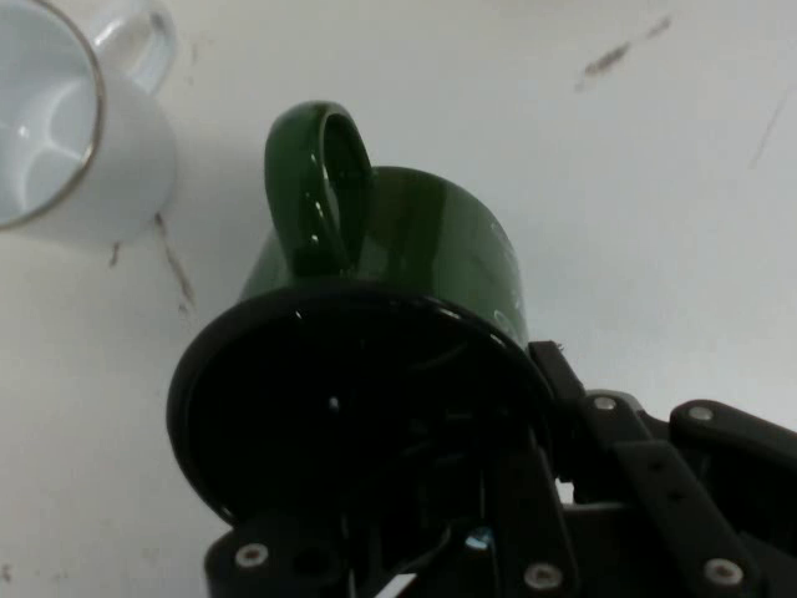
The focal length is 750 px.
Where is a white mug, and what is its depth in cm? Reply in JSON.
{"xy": [62, 196], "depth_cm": 24.8}
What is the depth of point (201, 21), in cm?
32.3
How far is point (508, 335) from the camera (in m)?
0.153
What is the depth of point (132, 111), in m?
0.280
